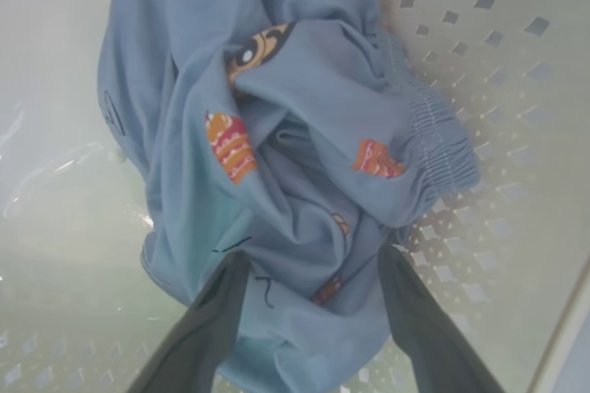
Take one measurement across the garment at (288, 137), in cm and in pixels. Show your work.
Real size ≈ 10.7 cm
Edge pixels: (154, 225), (405, 61)
Size in the image = √((405 - 154)² + (225 - 61)²) = 300 px
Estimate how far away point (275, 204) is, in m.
0.09
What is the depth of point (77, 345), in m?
0.15
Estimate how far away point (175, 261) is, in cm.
10.8
